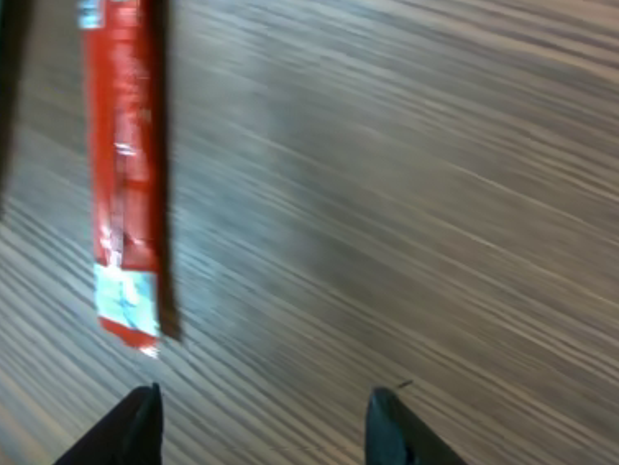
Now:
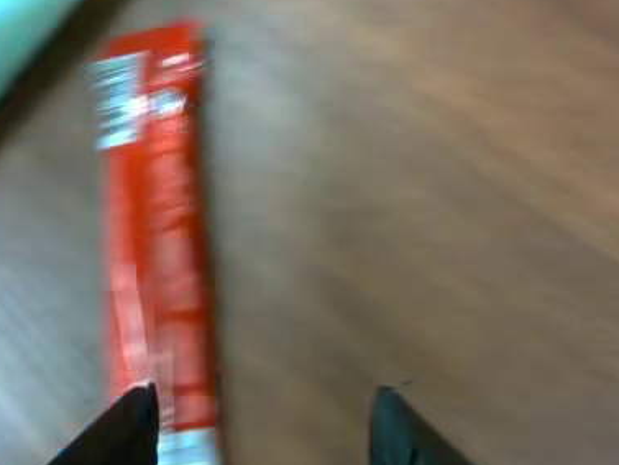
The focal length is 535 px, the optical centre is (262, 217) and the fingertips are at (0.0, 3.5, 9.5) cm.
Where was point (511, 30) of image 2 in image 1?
out of view
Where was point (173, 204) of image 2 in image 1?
[129, 91]
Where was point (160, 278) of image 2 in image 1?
[118, 156]
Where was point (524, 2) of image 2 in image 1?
out of view
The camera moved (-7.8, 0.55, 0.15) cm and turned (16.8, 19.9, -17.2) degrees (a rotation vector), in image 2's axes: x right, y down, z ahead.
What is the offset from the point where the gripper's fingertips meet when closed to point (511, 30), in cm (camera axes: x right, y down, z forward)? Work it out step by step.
Same point in image 1: out of view, so can't triangulate
Estimated depth ~ 15.8 cm
Right of the camera = (x - centre x) * depth / focal length = (511 - 262) * 15.8 / 535 = 7.4 cm
Down from the camera = (y - centre y) * depth / focal length = (30 - 217) * 15.8 / 535 = -5.5 cm
Offset = (right, down, depth) - fingertips = (7.4, -5.5, 15.8) - (0.0, 3.5, 9.5) = (7.4, -9.0, 6.3) cm
Would closing now pinch that exact spot? no
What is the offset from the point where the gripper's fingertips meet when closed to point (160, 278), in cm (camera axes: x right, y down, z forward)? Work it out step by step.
Same point in image 1: (118, 156)
Lens distortion: small
Corrected for the turn = (118, 156) rotated by (-16.8, -19.9, 17.2) degrees = (-104, 238)
Disparity in x = -104 - 160 = -264 px
Pixels from centre = -104 - 262 = -366 px
Depth = (focal length * move right - pixels from centre * move ahead) / disparity = (535 * (-7.8) - (-366) * 0.15) / (-264) = (-4173 - (-54.9)) / (-264) = -4118.1 / (-264) = 15.6 cm
Right of the camera = (x - centre x) * depth / focal length = (160 - 262) * 15.6 / 535 = -3.0 cm
Down from the camera = (y - centre y) * depth / focal length = (278 - 217) * 15.6 / 535 = 1.8 cm
Offset = (right, down, depth) - fingertips = (-3.0, 1.8, 15.6) - (0.0, 3.5, 9.5) = (-3.0, -1.7, 6.1) cm
Would closing now pinch that exact spot? no
